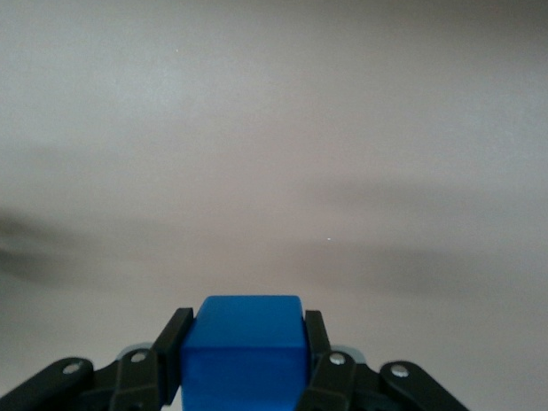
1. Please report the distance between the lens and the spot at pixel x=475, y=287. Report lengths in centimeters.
44.0 cm
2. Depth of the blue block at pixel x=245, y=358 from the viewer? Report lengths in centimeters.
12.7 cm
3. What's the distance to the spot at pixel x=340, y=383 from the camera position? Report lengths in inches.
4.0 in
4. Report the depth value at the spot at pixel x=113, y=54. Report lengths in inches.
15.8 in
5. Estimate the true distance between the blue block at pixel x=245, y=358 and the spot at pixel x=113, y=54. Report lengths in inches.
15.9 in
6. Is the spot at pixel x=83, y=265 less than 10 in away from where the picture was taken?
no
